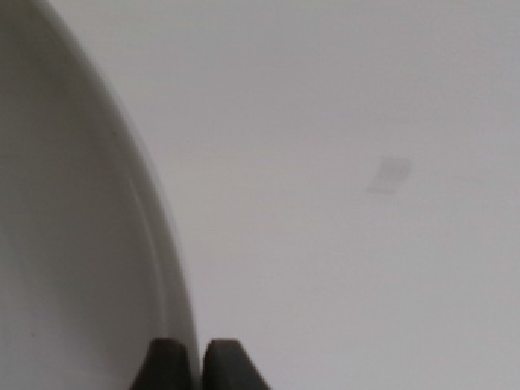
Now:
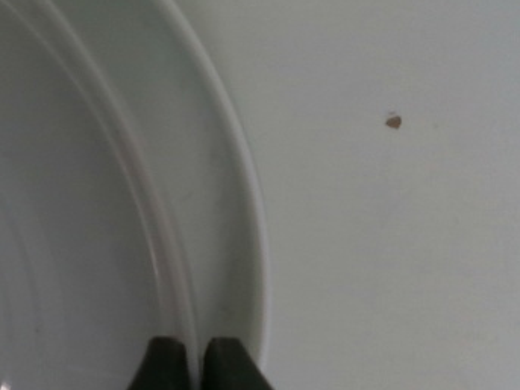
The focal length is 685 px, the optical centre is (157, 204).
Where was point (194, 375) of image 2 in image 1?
on the gripper
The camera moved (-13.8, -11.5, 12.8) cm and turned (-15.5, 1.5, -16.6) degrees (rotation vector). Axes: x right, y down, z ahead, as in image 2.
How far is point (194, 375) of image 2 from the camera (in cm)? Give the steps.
In image 1: it moves with the camera, so can't triangulate
Depth ≈ 15.5 cm
